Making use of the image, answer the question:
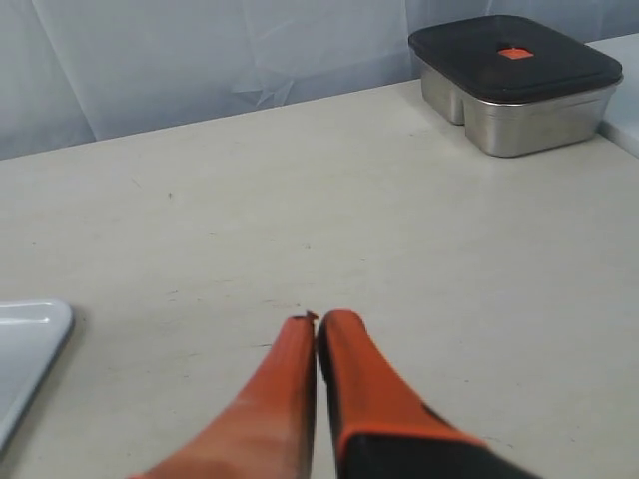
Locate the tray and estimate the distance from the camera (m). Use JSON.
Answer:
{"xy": [25, 334], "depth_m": 0.374}

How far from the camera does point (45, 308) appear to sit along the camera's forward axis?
1.268 ft

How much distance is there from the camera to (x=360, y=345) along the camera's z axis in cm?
9.9

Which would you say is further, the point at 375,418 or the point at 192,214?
the point at 192,214

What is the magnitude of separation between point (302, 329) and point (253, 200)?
0.384 m

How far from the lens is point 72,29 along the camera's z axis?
1.991 feet

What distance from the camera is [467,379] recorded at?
29.6cm

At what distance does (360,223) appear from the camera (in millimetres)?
431

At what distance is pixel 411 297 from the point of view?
0.354 meters

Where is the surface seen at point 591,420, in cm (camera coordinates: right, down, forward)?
(14.7, 10.8, 26.7)

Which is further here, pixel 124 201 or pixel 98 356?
pixel 124 201

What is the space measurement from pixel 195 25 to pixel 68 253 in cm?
33.0

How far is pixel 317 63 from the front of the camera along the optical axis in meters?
0.663

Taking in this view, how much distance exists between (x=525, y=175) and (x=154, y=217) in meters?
0.355

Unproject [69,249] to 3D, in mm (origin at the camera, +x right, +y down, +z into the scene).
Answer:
(-229, 28, 457)

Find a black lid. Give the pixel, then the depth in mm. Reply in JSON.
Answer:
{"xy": [515, 80], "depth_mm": 465}

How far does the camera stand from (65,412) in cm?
31.4

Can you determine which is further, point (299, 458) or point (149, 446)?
point (149, 446)

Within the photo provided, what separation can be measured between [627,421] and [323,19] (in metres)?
0.542
